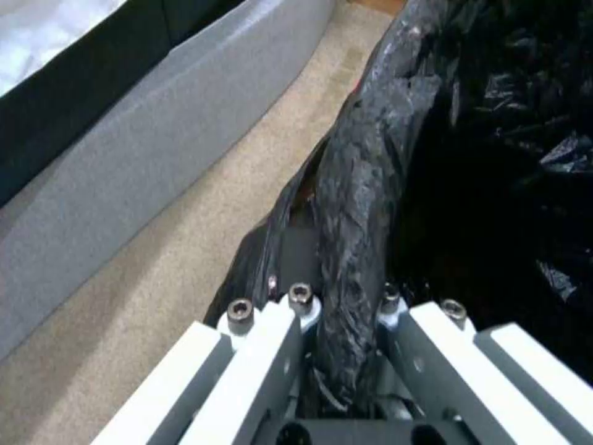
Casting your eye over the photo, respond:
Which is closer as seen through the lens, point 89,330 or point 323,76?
point 89,330

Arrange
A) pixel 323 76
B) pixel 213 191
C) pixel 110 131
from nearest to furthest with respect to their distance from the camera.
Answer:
pixel 110 131 → pixel 213 191 → pixel 323 76

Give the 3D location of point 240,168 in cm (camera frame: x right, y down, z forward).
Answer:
(-11.5, -8.2, 61.4)

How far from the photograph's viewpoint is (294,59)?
71.4cm

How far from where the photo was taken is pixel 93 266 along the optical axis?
0.476 meters

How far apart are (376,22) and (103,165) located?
815mm

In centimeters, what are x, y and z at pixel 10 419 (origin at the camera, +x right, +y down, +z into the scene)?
(-37.5, 19.4, 39.1)

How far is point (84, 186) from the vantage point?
404 mm

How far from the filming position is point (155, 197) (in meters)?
0.522

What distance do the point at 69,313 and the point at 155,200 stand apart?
0.181 metres

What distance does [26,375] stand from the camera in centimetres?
41.4

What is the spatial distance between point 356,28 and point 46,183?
32.13 inches

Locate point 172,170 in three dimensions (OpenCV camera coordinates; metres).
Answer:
(-0.218, -0.068, 0.526)

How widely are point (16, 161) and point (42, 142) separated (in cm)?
2.9

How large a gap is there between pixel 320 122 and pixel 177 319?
43.5cm

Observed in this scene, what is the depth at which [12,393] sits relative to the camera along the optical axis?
403 mm

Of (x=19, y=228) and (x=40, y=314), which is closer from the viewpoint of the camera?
(x=19, y=228)

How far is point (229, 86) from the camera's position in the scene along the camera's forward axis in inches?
21.94

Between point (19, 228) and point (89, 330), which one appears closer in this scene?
point (19, 228)

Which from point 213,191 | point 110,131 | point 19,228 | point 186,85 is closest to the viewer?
point 19,228

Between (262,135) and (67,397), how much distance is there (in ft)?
1.557

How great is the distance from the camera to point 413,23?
0.423 ft

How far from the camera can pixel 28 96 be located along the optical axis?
291 mm
